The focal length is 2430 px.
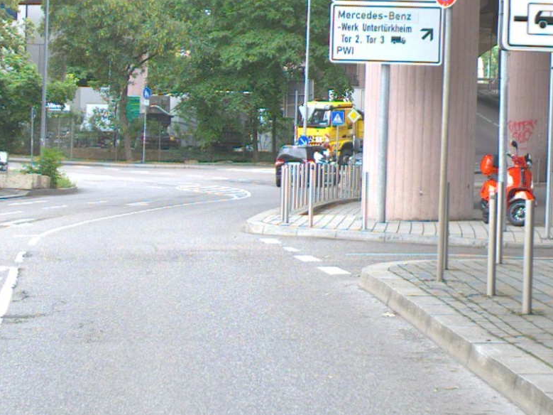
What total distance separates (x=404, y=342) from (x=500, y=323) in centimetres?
81

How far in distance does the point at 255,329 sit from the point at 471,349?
2.66m

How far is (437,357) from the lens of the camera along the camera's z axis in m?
17.6

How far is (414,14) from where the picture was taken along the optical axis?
136 ft

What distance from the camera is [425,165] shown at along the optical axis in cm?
4272

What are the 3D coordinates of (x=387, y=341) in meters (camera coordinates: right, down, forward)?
(0.86, 1.03, 18.76)

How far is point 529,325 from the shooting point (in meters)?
18.5

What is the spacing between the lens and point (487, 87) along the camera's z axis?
42966 mm

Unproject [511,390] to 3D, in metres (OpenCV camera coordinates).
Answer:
(1.48, 1.14, 15.33)

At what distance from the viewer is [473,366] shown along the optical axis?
1697 centimetres

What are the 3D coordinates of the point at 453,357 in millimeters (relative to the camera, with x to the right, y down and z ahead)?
(1283, 1077, 17610)

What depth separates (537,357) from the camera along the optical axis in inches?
623

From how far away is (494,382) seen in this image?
51.9 feet

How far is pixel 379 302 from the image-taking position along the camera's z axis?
2261 centimetres
